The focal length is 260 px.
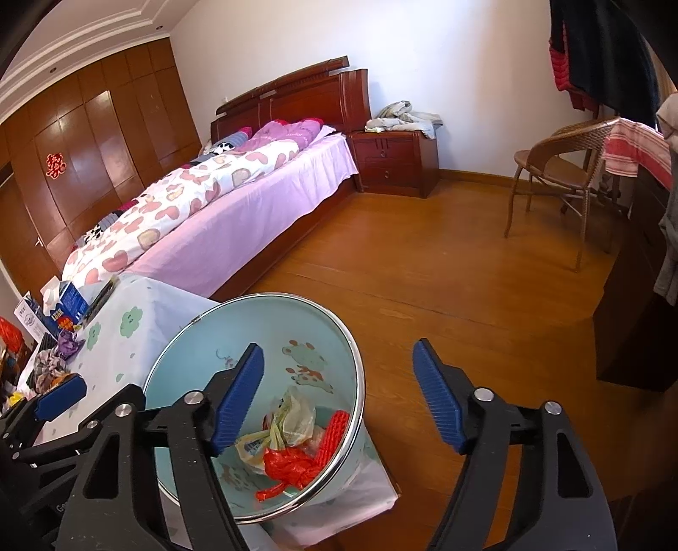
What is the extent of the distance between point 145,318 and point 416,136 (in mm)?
1607

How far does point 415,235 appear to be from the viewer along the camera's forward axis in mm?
1334

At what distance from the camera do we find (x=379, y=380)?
778mm

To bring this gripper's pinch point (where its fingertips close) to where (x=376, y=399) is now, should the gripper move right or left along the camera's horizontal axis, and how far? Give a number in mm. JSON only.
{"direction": "right", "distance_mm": 123}

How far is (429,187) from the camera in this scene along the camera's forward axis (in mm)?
1662

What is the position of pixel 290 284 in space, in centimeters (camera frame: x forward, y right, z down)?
(125.2, -21.4, 3.1)

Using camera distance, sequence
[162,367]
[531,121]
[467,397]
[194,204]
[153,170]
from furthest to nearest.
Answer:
[153,170] > [531,121] > [194,204] > [162,367] > [467,397]

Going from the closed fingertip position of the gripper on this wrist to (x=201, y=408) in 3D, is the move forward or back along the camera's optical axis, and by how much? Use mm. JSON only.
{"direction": "back", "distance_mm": 58}

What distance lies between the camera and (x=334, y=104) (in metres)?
1.616

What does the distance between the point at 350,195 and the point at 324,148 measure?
1.469 feet

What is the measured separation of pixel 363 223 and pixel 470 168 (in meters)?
0.983

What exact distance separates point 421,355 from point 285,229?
4.476ft

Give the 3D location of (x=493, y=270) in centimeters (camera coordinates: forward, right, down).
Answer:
(101.2, 70.3, -3.3)

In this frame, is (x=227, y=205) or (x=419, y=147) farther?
(x=419, y=147)

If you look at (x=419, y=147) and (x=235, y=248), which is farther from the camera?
(x=419, y=147)

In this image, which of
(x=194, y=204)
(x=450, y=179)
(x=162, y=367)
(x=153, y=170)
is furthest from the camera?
(x=153, y=170)

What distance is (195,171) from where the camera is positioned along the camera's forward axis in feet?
4.499

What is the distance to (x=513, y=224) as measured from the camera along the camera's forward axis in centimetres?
121.8

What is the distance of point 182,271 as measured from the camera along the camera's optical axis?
3.130ft

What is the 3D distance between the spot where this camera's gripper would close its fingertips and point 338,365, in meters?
0.147

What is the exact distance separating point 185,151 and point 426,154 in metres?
3.238

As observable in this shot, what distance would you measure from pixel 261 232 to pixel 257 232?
0.032m

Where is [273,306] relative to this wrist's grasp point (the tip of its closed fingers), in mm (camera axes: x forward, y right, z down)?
(138, -66, -7)

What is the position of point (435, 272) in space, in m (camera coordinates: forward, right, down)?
(1.097, 0.442, -0.025)

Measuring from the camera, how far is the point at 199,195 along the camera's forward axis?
3.480 ft

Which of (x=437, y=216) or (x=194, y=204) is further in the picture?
(x=437, y=216)

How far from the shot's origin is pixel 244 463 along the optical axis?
26.4 centimetres
